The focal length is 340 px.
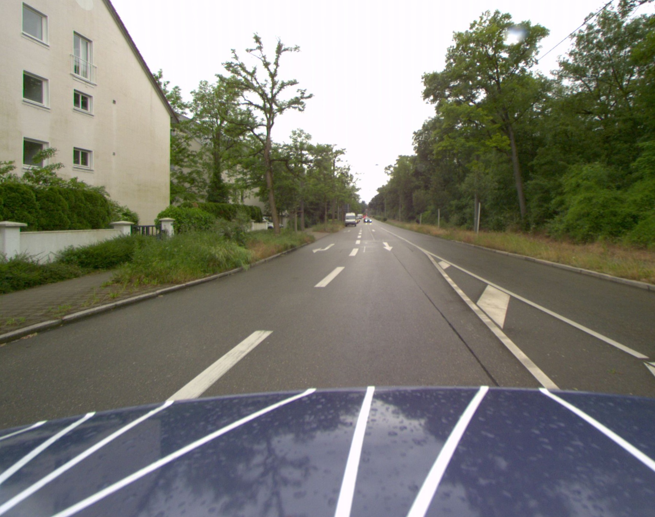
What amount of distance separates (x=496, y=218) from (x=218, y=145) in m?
25.1

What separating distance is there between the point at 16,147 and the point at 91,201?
561 cm

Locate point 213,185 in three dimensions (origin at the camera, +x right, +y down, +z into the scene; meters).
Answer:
(-9.06, -6.11, 28.59)

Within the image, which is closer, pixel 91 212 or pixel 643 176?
pixel 91 212

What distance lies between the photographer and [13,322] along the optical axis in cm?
624

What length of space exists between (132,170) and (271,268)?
1292 centimetres

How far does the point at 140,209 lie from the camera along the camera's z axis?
67.2 feet

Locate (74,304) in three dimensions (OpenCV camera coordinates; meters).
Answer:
(-4.69, 0.81, 7.25)

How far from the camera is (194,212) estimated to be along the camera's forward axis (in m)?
17.0

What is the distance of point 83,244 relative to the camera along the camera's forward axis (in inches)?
448

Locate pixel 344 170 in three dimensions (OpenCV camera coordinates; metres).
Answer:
(2.88, -13.22, 49.05)

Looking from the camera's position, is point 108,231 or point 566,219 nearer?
point 108,231

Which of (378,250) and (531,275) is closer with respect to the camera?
(531,275)

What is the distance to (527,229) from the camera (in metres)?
25.2

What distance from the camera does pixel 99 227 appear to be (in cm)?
1209

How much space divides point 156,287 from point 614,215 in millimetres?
19548

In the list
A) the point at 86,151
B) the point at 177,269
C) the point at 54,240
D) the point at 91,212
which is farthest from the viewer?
the point at 86,151

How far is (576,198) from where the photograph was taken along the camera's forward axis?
54.0 ft

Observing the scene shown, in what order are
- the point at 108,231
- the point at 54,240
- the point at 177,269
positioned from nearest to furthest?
the point at 177,269 < the point at 54,240 < the point at 108,231

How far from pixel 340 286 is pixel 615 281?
6899 millimetres

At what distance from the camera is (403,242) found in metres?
20.2

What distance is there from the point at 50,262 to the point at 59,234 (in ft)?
3.06

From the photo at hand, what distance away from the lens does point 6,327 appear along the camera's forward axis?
5.98 metres
